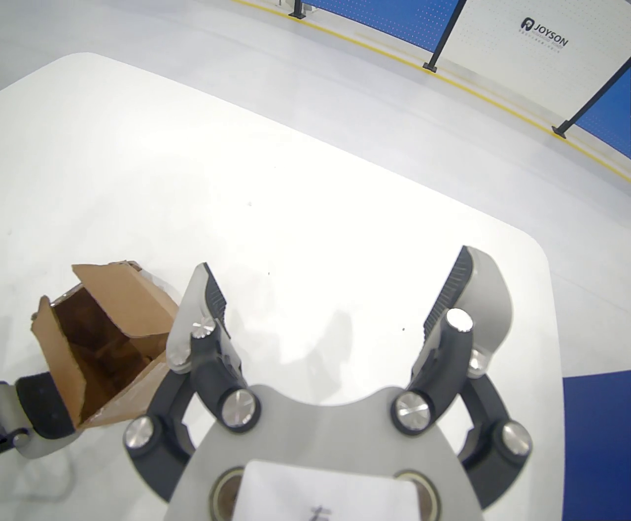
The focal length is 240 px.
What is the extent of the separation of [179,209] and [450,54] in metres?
3.024

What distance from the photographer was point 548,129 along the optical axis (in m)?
2.394

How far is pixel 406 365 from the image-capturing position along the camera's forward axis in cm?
26.4

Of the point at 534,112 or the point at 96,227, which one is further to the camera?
the point at 534,112

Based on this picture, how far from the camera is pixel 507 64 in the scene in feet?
6.962

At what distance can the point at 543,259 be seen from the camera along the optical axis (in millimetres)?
401

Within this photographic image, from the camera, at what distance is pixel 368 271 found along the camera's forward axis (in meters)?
0.314

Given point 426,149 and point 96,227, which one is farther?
point 426,149

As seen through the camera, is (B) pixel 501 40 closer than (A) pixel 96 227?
No

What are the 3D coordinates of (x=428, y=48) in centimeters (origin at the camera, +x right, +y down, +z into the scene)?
(99.2, -197.3, 227.6)

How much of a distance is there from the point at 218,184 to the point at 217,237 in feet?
0.284

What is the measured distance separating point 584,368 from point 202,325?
6.005 ft

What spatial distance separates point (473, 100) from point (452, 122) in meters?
0.634

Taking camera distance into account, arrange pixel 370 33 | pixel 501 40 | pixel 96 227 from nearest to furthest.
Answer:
1. pixel 96 227
2. pixel 501 40
3. pixel 370 33

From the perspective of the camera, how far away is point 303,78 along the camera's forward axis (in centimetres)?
177.6

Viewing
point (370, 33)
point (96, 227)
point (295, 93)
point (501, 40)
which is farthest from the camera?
point (370, 33)

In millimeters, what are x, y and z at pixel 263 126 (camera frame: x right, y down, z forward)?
(-112, -213, 410)

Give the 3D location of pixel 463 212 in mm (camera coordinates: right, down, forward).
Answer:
(237, -60, 414)

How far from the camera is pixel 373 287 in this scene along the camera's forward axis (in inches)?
11.92

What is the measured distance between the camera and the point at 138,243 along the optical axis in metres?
0.260

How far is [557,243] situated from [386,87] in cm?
174.2

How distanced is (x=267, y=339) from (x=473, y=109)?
274.3 centimetres

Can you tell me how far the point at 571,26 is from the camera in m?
1.687
